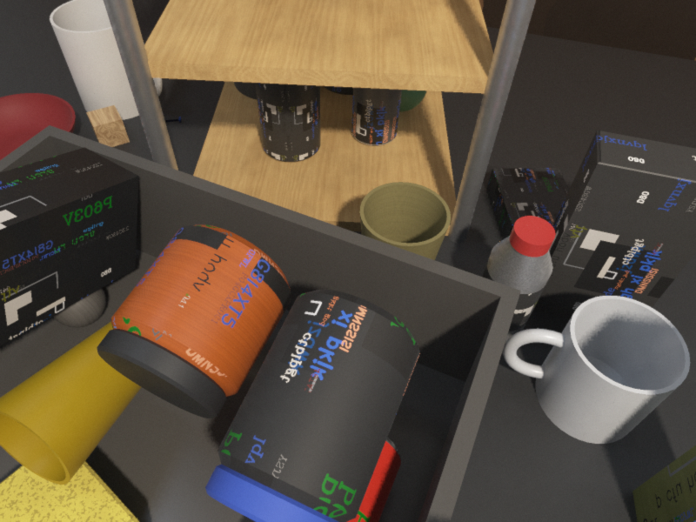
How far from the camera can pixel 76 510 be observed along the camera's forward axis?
32.7 centimetres

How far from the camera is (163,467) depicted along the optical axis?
38.5 centimetres

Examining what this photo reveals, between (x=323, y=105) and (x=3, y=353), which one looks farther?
(x=323, y=105)

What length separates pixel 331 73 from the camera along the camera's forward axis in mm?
412

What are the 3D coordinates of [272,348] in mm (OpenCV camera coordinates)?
(-41, 48, 293)

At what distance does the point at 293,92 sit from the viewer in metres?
0.52

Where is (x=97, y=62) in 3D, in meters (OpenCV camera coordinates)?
(-0.279, -0.222, 0.596)

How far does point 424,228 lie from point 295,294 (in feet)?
0.41

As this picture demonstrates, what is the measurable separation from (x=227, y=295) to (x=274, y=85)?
0.918ft

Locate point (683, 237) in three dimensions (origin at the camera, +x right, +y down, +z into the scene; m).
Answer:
(0.241, -0.017, 0.385)

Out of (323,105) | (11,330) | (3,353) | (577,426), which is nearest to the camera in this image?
(11,330)

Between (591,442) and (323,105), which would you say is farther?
(323,105)

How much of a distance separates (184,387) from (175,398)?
0.04 m

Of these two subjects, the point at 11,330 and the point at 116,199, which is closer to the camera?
the point at 11,330

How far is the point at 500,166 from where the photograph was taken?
0.62 metres

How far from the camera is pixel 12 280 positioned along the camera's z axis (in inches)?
13.92

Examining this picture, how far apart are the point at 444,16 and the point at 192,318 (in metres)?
0.35

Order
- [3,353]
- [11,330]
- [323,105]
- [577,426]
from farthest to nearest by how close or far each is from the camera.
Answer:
[323,105], [3,353], [577,426], [11,330]

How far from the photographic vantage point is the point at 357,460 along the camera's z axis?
0.26 meters

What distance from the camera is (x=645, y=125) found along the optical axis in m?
0.68

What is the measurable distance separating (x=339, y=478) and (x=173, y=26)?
15.11 inches

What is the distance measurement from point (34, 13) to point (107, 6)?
58.9cm

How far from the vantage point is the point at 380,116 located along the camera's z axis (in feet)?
1.90
